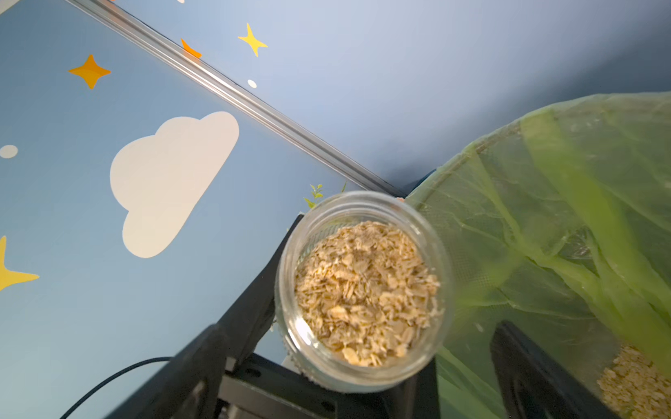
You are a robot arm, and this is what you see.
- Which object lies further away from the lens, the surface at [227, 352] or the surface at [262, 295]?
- the surface at [262, 295]
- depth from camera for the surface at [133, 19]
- 53.3 cm
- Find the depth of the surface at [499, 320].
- 28.4 cm
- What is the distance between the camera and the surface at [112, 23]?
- 53.6 cm
